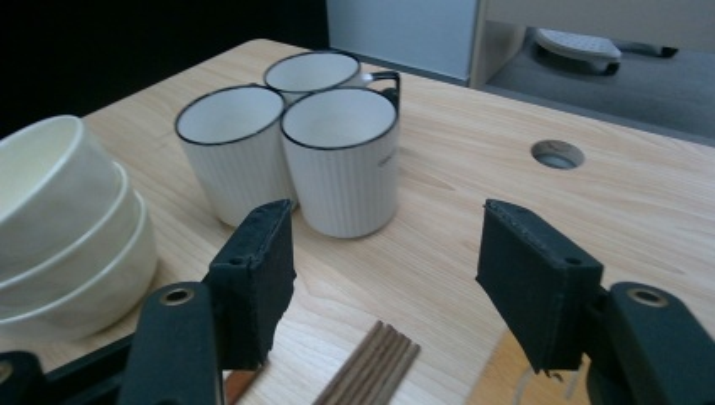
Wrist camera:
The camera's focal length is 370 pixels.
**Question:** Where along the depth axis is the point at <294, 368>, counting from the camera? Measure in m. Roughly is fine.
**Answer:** The camera is 0.23 m from the point at <294, 368>.

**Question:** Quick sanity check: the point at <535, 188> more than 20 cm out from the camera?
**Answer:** Yes.

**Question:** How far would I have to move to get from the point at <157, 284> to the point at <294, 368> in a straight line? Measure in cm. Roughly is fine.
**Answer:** Around 14 cm, point to point.

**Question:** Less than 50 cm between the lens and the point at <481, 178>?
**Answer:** Yes.

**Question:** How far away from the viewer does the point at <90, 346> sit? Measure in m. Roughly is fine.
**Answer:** Close to 0.25 m.

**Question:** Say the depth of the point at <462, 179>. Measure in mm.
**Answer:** It's roughly 349 mm from the lens.

